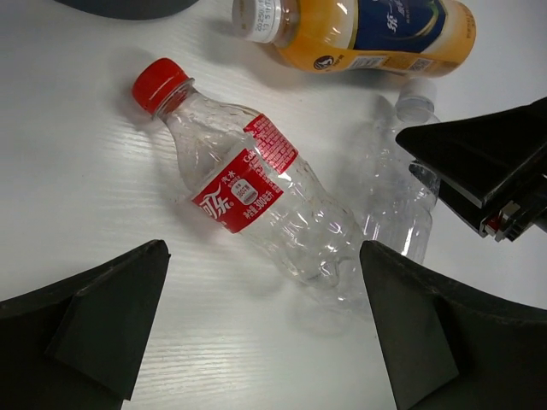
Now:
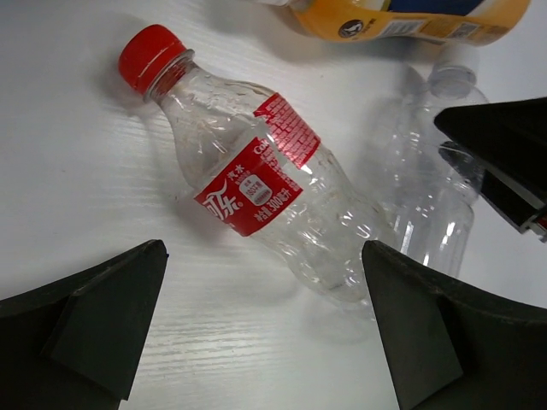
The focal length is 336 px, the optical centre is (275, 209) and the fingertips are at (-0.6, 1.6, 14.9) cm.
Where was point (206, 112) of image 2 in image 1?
[204, 129]
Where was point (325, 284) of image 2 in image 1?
[303, 274]
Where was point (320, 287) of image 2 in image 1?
[300, 277]
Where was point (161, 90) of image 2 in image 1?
[167, 111]
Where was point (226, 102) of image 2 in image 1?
[221, 121]
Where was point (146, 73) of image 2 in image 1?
[155, 97]
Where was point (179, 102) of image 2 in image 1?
[180, 121]
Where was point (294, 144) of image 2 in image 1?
[276, 155]
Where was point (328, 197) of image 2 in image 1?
[304, 199]
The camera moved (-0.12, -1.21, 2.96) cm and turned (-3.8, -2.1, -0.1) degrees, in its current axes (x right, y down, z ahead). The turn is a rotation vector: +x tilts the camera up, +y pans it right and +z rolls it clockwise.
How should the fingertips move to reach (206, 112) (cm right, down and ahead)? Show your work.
In image 1: (204, 129)
Lens distortion: small
With the camera's turn undone = (204, 129) rotated by (3.8, 2.1, 0.1) degrees = (216, 106)
Parallax in x = 216 - 206 = 10 px
Pixels from centre = 216 - 275 = -59 px
Depth = (focal length * move right - pixels from centre * move ahead) / parallax = (336 * (-0.12) - (-59) * 2.96) / 10 = (-40.32 - (-174.64)) / 10 = 134.32 / 10 = 13.4 cm
Right of the camera = (x - centre x) * depth / focal length = (206 - 275) * 13.4 / 336 = -2.8 cm
Down from the camera = (y - centre y) * depth / focal length = (112 - 209) * 13.4 / 336 = -3.9 cm
From the fingertips = (right, down, depth) - fingertips = (-2.8, -3.9, 13.4) - (-0.6, 1.6, 14.9) = (-2.2, -5.5, -1.5) cm
If I closed now, would that point be between the fingertips? no
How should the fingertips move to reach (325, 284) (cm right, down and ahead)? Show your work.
In image 1: (303, 274)
Lens distortion: small
With the camera's turn undone = (303, 274) rotated by (3.8, 2.1, 0.1) degrees = (315, 251)
Parallax in y = 251 - 284 = -33 px
Pixels from centre = 251 - 209 = 42 px
Depth = (focal length * move down - pixels from centre * move ahead) / parallax = (336 * (-1.21) - 42 * 2.96) / (-33) = (-406.56 - 124.32) / (-33) = -530.88 / (-33) = 16.1 cm
Right of the camera = (x - centre x) * depth / focal length = (325 - 275) * 16.1 / 336 = 2.4 cm
Down from the camera = (y - centre y) * depth / focal length = (284 - 209) * 16.1 / 336 = 3.6 cm
From the fingertips = (right, down, depth) - fingertips = (2.4, 3.6, 16.1) - (-0.6, 1.6, 14.9) = (3.0, 2.0, 1.2) cm
If I closed now, would that point be between the fingertips? no
